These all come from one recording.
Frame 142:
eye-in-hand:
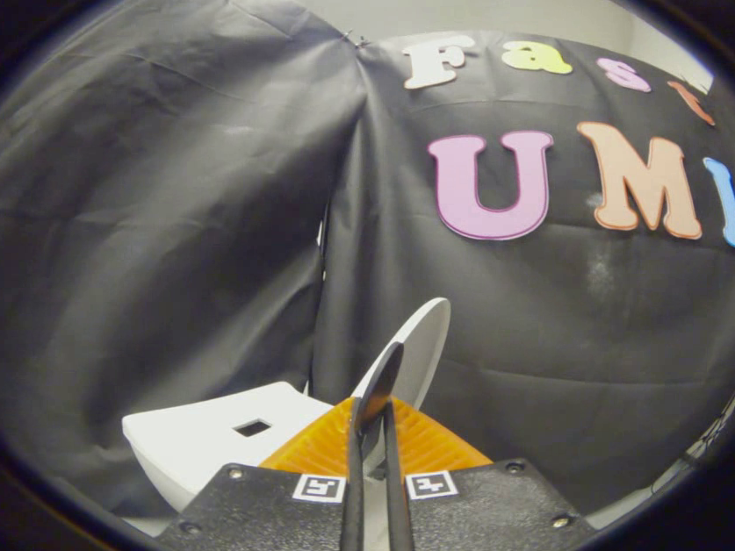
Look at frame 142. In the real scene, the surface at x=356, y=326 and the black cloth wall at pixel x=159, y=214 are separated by forty-eight centimetres, point to point.
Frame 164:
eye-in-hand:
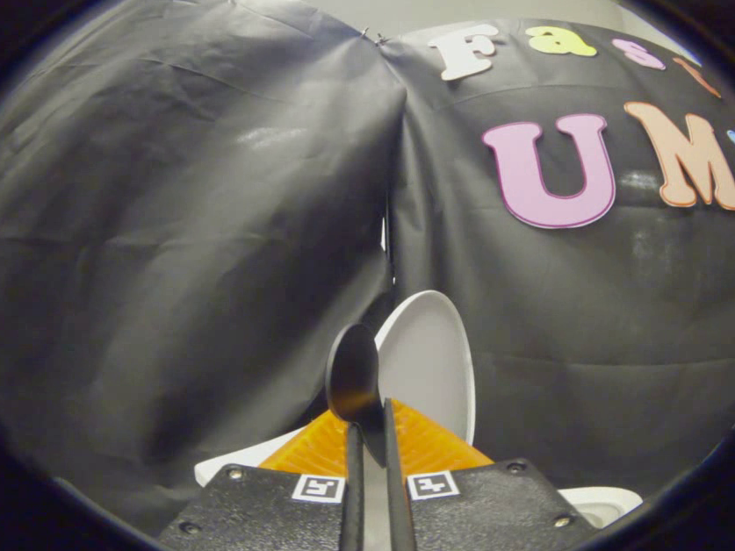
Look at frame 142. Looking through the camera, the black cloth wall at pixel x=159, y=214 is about thirty-six centimetres away.
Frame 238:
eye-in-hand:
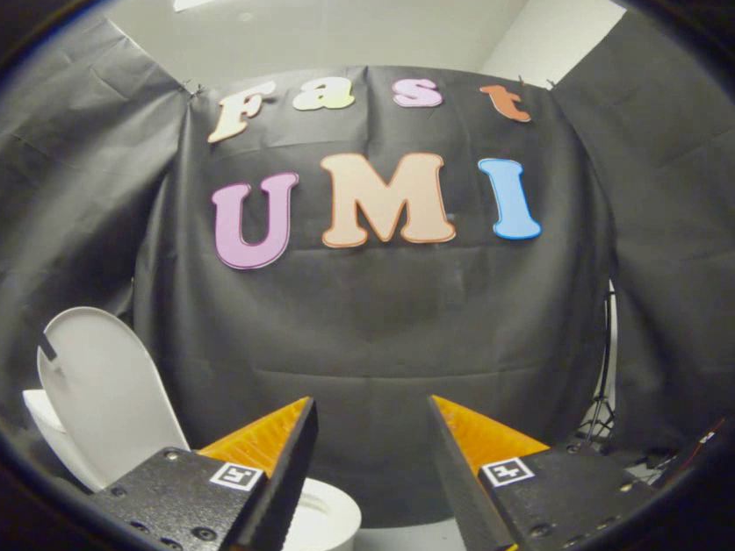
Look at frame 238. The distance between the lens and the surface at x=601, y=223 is sixty-four centimetres.
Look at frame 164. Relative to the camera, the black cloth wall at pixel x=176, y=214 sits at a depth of thirty-two centimetres.
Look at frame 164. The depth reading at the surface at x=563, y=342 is forty-five centimetres.
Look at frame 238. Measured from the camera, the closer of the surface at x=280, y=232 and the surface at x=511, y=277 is the surface at x=511, y=277.
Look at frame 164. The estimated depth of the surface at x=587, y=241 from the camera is forty-five centimetres.
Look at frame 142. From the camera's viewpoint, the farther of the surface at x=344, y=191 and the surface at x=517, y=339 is the surface at x=344, y=191.
